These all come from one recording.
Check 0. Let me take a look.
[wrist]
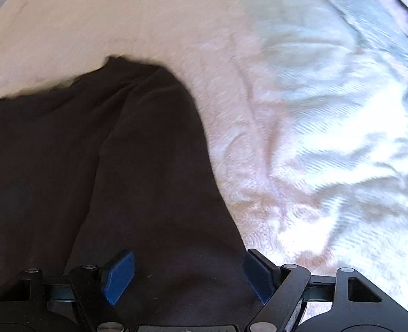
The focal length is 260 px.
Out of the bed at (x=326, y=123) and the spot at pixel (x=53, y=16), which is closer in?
bed at (x=326, y=123)

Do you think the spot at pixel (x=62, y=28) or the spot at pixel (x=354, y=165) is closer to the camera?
spot at pixel (x=354, y=165)

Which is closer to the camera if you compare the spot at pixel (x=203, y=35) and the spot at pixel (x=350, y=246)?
spot at pixel (x=350, y=246)

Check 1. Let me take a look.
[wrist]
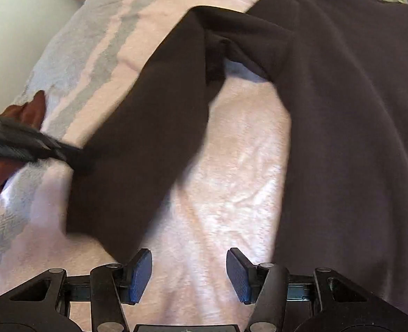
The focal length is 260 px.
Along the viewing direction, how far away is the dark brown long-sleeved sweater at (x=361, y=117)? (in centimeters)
24.5

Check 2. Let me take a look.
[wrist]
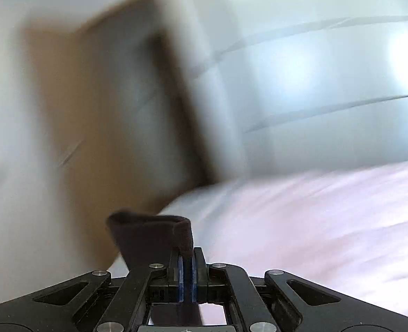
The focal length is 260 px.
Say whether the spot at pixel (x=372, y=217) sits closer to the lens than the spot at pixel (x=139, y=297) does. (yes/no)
No.

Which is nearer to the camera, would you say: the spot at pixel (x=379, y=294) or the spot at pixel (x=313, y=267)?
spot at pixel (x=379, y=294)

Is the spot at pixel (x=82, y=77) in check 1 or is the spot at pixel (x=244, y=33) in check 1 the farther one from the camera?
spot at pixel (x=82, y=77) in check 1

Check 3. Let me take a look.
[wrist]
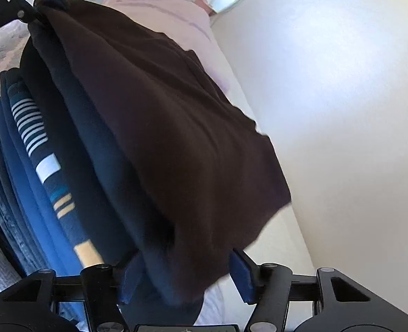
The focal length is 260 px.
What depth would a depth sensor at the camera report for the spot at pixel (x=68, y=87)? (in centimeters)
14.2

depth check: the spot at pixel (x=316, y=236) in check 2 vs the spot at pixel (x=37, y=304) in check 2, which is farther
spot at pixel (x=316, y=236) in check 2

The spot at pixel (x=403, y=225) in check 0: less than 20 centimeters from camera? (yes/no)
No.

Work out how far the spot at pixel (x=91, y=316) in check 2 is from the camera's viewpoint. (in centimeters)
6.3

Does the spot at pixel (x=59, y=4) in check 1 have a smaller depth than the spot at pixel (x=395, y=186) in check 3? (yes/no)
No.

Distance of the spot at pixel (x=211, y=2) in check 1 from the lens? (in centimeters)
45.4

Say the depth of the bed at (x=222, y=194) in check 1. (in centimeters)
25.3

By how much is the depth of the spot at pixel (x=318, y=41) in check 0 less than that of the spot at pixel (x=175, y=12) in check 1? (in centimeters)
7.2

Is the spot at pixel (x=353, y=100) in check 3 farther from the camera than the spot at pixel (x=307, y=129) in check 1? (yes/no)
Yes.

